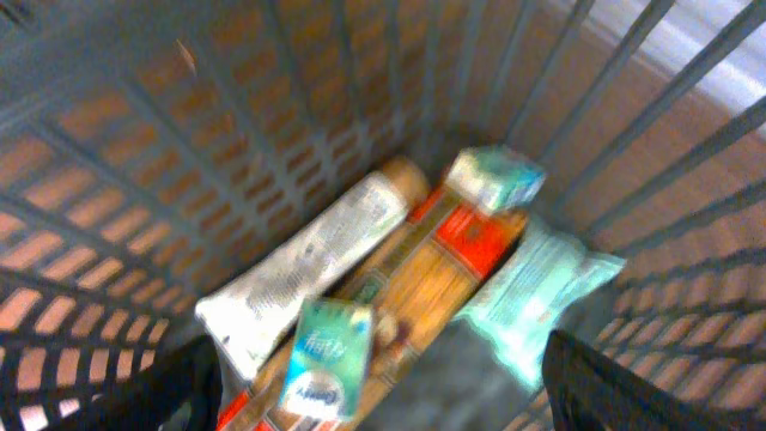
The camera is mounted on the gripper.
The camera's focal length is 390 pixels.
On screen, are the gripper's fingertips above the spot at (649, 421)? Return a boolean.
True.

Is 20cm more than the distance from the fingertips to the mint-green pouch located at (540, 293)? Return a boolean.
false

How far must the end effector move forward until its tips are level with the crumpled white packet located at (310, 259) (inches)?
Roughly 8.0in.

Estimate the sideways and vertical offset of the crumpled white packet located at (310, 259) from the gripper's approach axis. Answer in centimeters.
It's 6.1cm to the left and 10.1cm down.

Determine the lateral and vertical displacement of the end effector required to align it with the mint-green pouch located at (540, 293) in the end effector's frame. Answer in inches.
It's 4.8in to the right and 4.5in down.

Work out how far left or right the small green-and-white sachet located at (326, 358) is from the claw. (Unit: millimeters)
Around 39mm to the left.

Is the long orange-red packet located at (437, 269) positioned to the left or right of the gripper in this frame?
I'm going with right.

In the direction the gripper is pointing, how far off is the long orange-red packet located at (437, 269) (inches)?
Close to 7.5in.

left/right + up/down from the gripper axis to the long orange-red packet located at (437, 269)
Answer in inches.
Move 1.7in to the right and 4.1in down.

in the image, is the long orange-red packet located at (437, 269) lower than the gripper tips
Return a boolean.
False.

